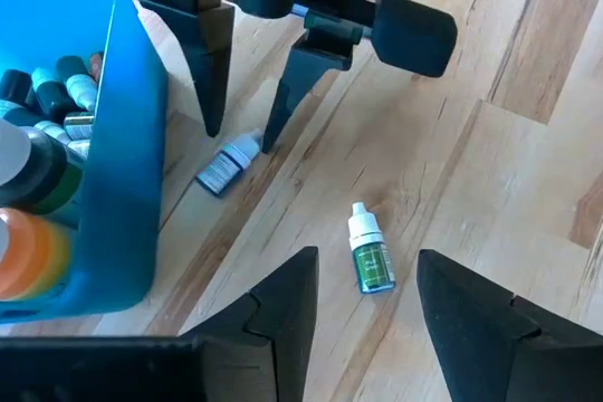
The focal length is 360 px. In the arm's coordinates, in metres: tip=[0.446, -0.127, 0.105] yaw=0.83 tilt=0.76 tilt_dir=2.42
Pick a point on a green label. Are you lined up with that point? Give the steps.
Green label: pixel (370, 254)
Where the gripper would land if lowered vertically: (364, 307)
Offset right in the image ≈ 0.003 m
Offset up in the image ≈ 0.023 m
Image right, in the arm's axes = (cos(yaw), sin(yaw)) = (cos(0.83), sin(0.83)) = (0.675, 0.738)
Image up, in the arm's axes = (-sin(yaw), cos(yaw)) = (-0.738, 0.675)
Move = offset right × image right + offset up × image up = 0.003 × (0.675, 0.738) + 0.023 × (-0.738, 0.675) = (-0.015, 0.018) m
Goal = tip + move = (0.446, -0.127) + (-0.015, 0.018) = (0.431, -0.109) m
Distance to move = √((-0.015)² + 0.018²) = 0.023 m
Lined up (within 0.02 m)? 0.023 ≥ 0.02, so no
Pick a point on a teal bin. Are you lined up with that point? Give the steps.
Teal bin: pixel (128, 168)
Where the gripper would land if lowered vertically: (364, 307)
Offset right in the image ≈ -0.120 m
Offset up in the image ≈ 0.063 m
Image right, in the arm's axes = (cos(yaw), sin(yaw)) = (cos(0.83), sin(0.83)) = (0.675, 0.738)
Image up, in the arm's axes = (-sin(yaw), cos(yaw)) = (-0.738, 0.675)
Move = offset right × image right + offset up × image up = -0.120 × (0.675, 0.738) + 0.063 × (-0.738, 0.675) = (-0.127, -0.046) m
Goal = tip + move = (0.446, -0.127) + (-0.127, -0.046) = (0.319, -0.173) m
Distance to move = √((-0.127)² + (-0.046)²) = 0.135 m
Lined up (within 0.02 m)? 0.135 ≥ 0.02, so no
